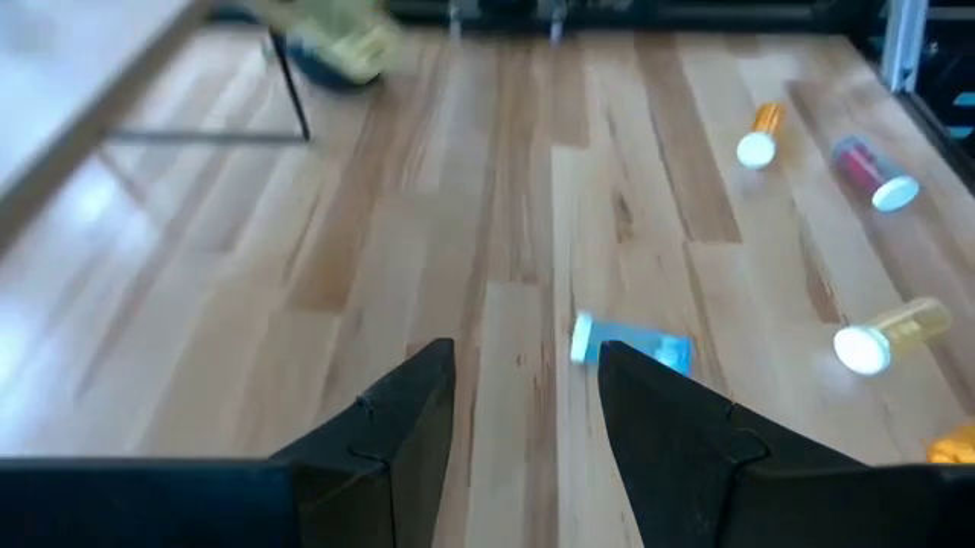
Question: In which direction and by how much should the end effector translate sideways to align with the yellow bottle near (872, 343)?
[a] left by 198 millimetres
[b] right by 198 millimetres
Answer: b

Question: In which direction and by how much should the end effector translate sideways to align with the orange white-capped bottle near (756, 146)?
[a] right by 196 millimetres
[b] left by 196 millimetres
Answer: a

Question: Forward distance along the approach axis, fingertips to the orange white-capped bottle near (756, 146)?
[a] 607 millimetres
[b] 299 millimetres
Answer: b

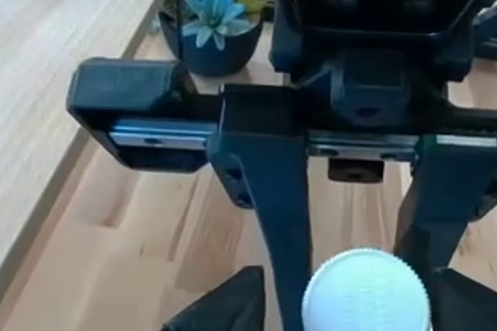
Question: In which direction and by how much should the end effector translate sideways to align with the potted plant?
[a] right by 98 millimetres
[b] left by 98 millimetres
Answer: b

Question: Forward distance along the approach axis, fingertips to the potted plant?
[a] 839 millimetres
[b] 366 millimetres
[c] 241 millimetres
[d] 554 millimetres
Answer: b

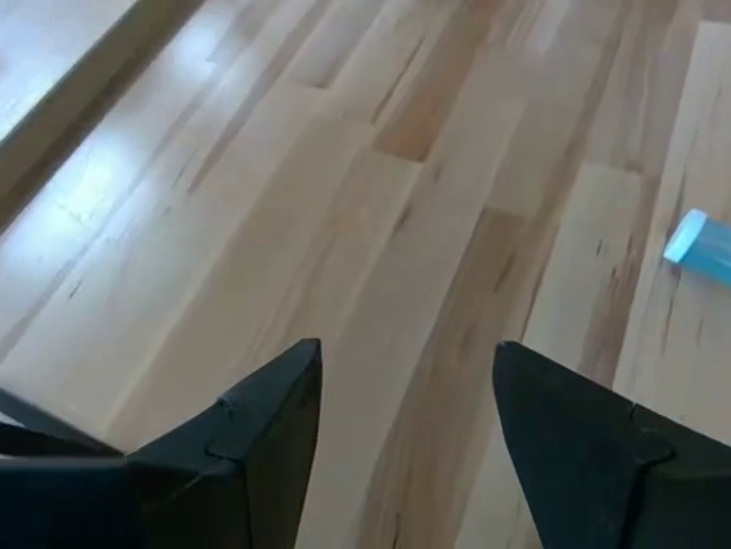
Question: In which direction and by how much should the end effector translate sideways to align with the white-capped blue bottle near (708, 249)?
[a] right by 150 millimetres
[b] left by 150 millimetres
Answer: a

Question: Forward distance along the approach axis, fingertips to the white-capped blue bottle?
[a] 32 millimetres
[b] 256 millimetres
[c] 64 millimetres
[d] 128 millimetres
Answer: d

